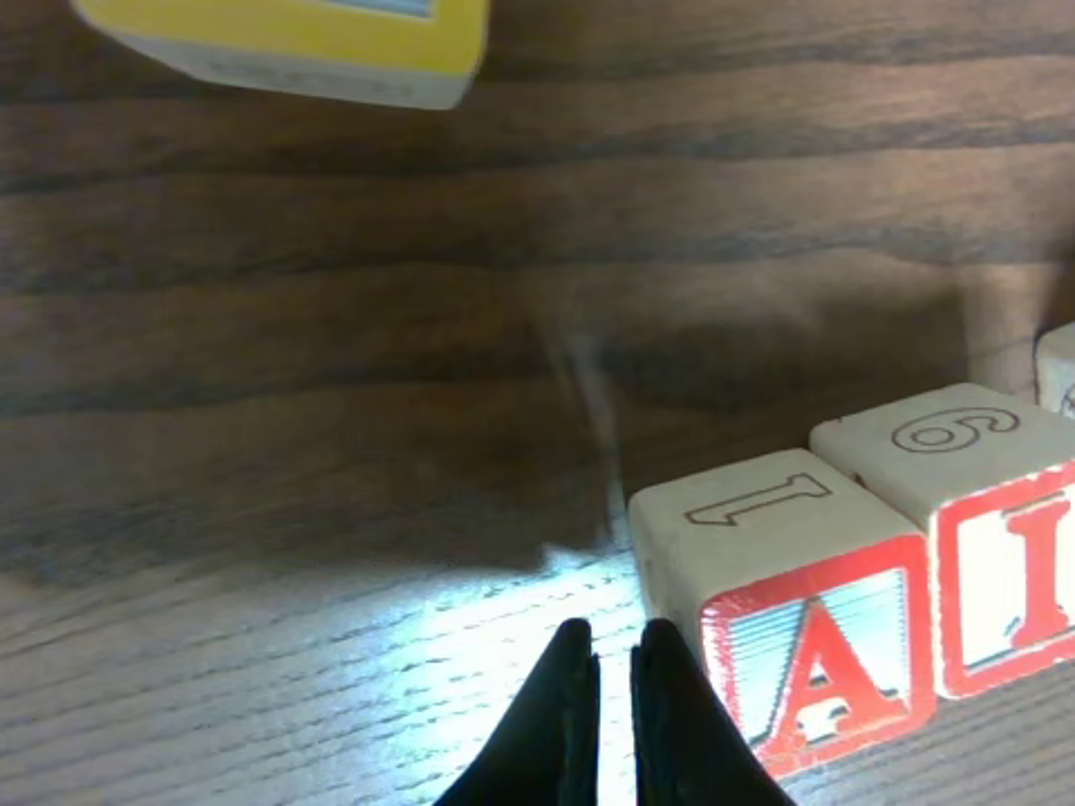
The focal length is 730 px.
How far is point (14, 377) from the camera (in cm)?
8.4
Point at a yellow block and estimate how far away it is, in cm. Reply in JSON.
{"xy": [377, 52], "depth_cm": 5.8}
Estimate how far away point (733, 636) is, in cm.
8.2
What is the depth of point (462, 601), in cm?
10.6
